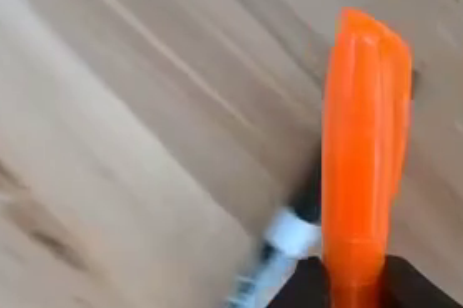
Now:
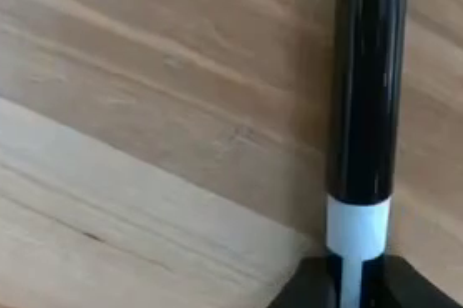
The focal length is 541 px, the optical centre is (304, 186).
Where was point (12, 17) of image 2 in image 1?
[121, 34]
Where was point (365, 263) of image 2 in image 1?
moved
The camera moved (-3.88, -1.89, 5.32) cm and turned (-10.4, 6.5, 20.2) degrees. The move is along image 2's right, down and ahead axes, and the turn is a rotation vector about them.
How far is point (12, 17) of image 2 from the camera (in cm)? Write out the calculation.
Same point in image 1: (121, 34)
Lens distortion: small
With the camera's turn undone = (121, 34) rotated by (10.4, -6.5, -20.2) degrees = (-29, 7)
Shift in x = -29 − 12 = -41 px
Pixels from centre = -29 − 304 = -333 px
Depth = (focal length × move right − pixels from centre × move ahead) ÷ shift = (541 × (-3.88) − (-333) × 5.32) ÷ (-41) = (-2099.08 − (-1771.56)) ÷ (-41) = -327.52 ÷ (-41) = 8.0 cm
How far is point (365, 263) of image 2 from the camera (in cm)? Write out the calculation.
Same point in image 1: it moved, so can't triangulate
Depth by eye ≈ 9.6 cm
